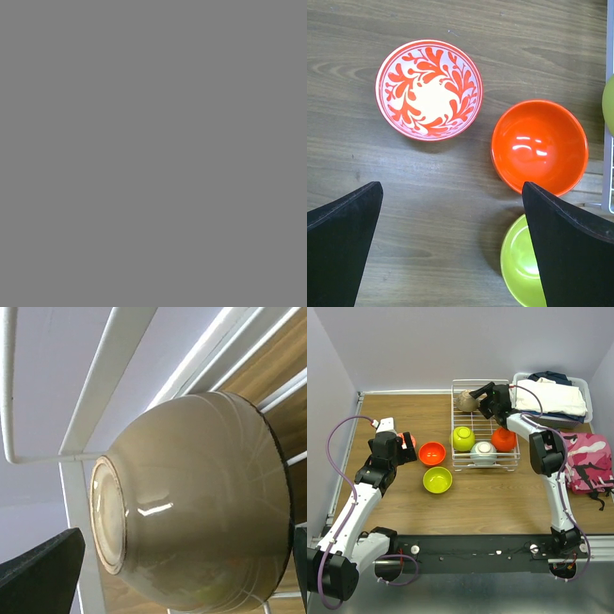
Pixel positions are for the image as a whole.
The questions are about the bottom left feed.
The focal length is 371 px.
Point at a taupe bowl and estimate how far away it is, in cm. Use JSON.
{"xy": [200, 507], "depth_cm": 12.9}
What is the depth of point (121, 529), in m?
0.135
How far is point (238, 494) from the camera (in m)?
0.132
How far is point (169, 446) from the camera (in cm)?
13.6
